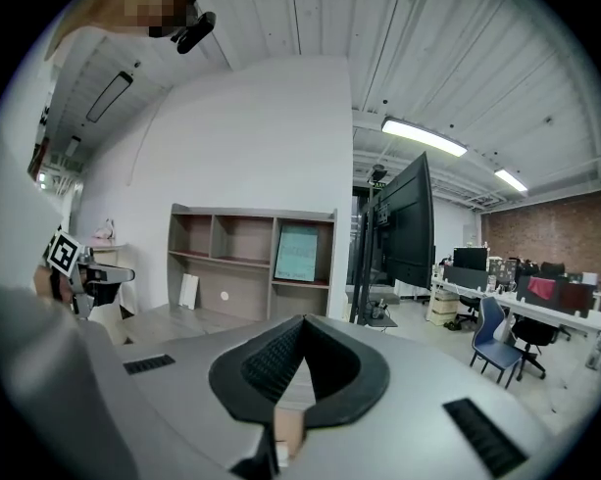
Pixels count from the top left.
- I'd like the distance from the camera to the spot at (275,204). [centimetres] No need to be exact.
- ~75cm.
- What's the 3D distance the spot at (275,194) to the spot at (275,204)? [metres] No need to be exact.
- ~0.05m.
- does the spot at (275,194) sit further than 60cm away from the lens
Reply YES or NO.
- YES.
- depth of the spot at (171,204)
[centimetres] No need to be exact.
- ~81cm.
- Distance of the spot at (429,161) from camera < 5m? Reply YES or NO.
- YES.
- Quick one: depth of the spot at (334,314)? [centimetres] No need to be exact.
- ~70cm.
